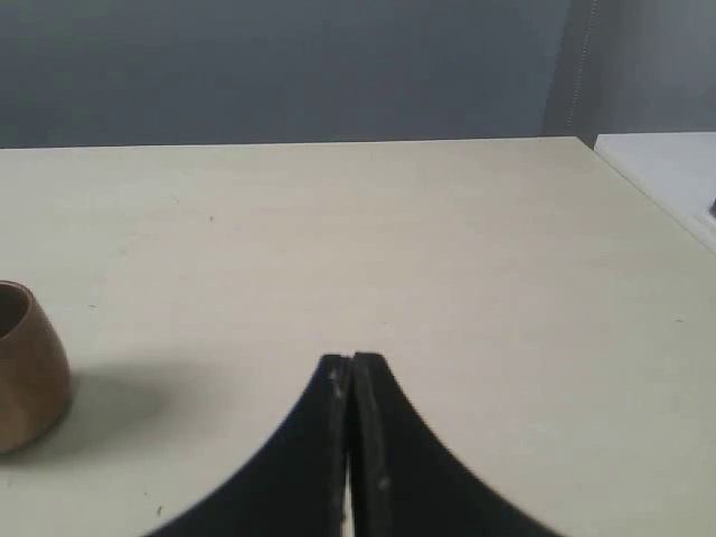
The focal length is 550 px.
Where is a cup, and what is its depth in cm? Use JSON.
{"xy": [34, 360], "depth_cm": 29.0}
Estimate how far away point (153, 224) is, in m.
0.515
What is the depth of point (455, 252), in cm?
48.3
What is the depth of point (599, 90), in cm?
97.3
